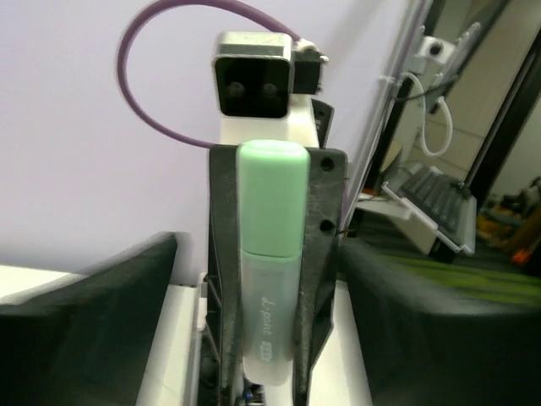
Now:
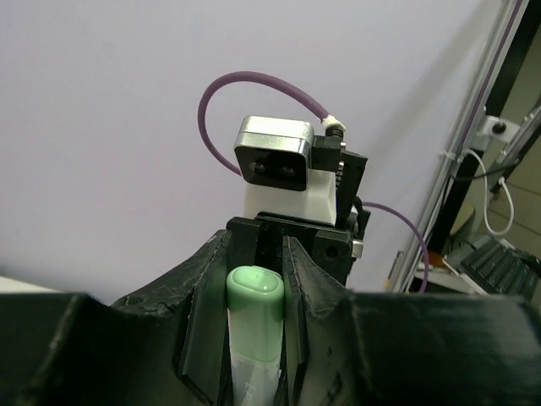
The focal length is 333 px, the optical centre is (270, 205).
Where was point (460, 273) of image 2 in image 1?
[400, 197]
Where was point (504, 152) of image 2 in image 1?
[440, 74]
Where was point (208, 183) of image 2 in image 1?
[133, 121]
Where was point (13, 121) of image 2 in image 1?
out of view
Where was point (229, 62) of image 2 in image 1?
out of view
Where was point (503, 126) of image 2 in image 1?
[440, 46]
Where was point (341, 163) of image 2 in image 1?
moved
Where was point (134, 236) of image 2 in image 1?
[51, 187]
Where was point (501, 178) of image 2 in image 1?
[440, 97]
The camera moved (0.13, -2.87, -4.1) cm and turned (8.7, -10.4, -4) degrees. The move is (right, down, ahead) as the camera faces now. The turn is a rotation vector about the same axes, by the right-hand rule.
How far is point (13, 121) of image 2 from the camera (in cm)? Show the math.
Match in image 1: out of view, so can't triangulate
Depth ≈ 74.7 cm
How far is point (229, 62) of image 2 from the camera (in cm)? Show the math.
Match in image 1: out of view, so can't triangulate
Depth ≈ 66.4 cm
